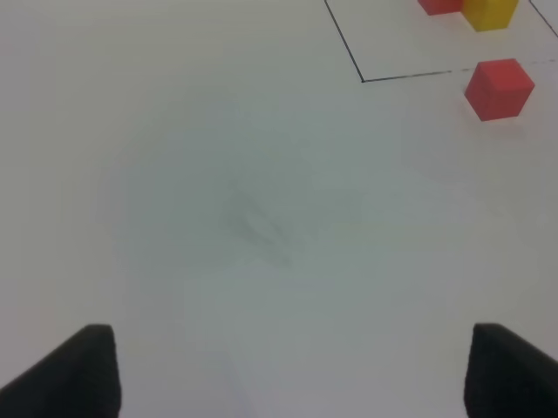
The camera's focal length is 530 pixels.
How far must I translate sideways so my jaws align with the red block? Measure in inches.
6.9 inches right
